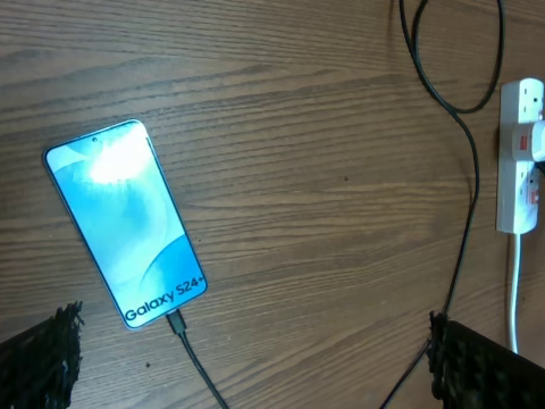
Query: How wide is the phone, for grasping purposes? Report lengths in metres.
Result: Approximately 0.073 m.
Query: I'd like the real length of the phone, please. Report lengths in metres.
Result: Approximately 0.156 m.
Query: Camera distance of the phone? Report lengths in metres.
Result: Approximately 0.279 m.
